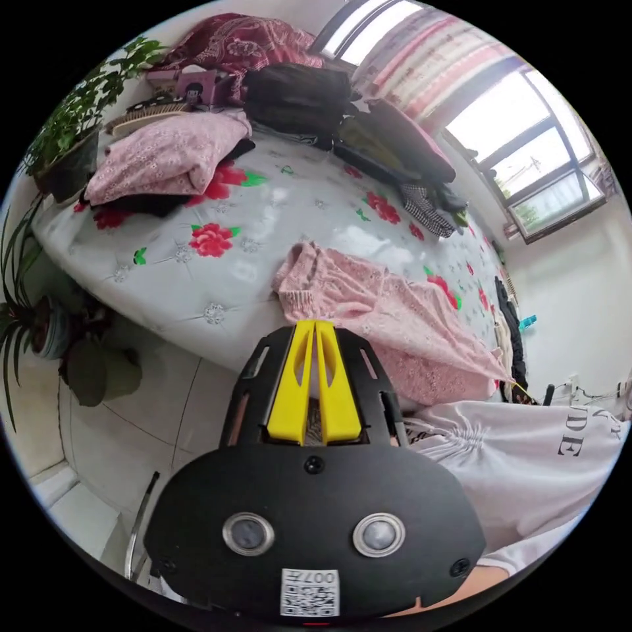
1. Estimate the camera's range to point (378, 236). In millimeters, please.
461
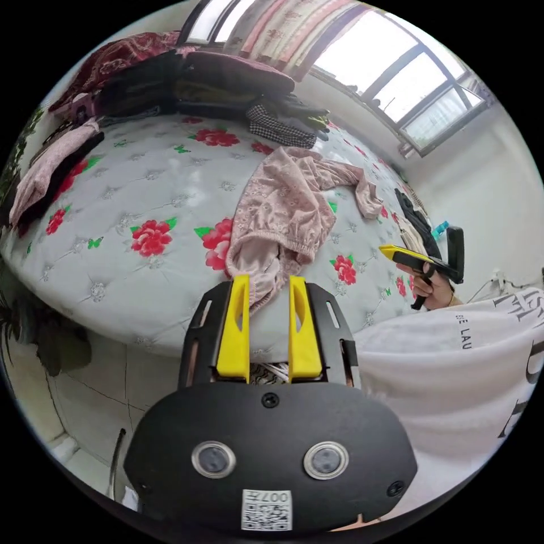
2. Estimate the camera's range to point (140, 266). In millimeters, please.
208
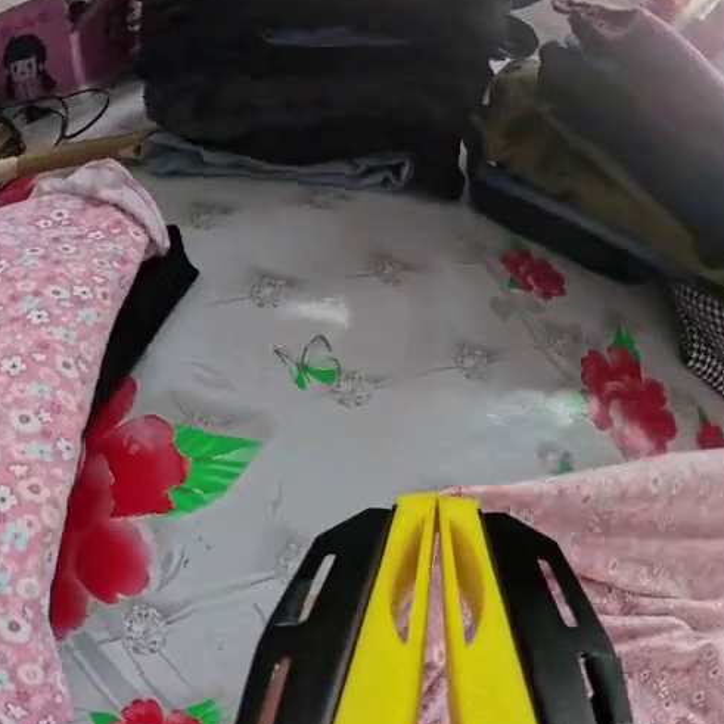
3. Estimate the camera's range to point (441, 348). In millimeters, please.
368
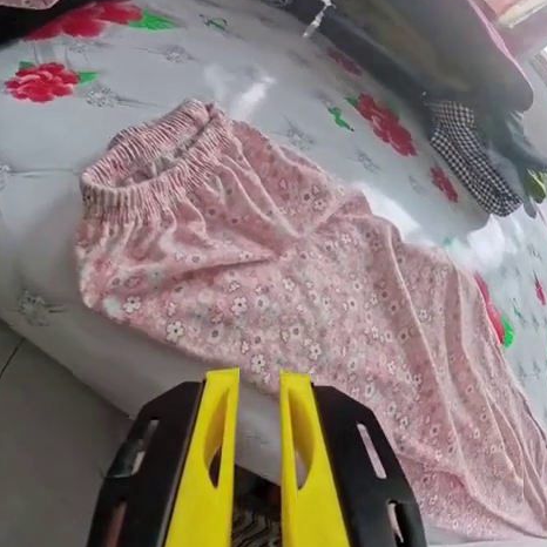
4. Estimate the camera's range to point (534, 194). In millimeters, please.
587
